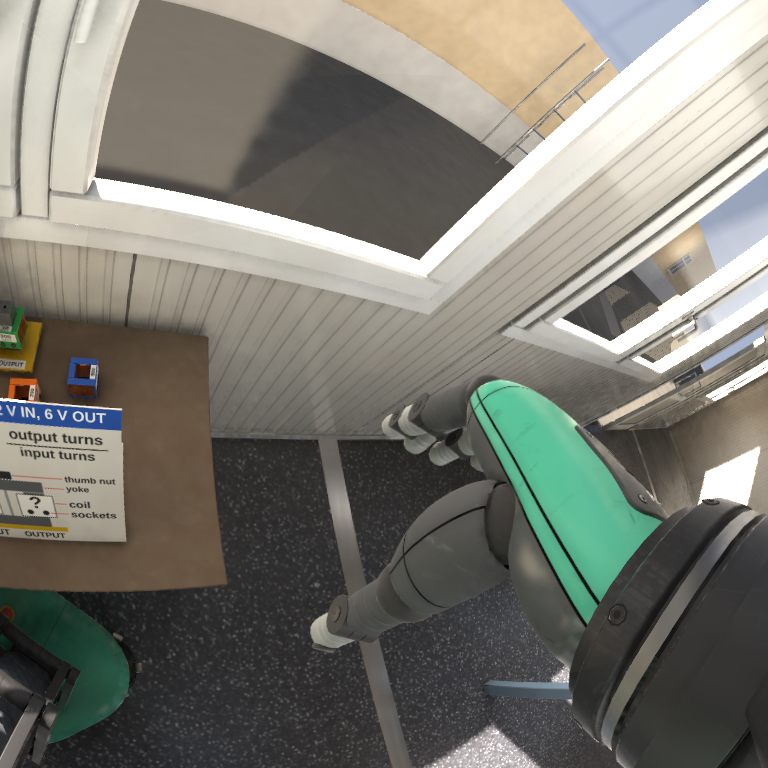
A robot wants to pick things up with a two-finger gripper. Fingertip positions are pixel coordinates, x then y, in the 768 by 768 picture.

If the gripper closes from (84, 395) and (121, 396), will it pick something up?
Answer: No

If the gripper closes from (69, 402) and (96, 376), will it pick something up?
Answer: No

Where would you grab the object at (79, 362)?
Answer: [[65, 377], [101, 380]]

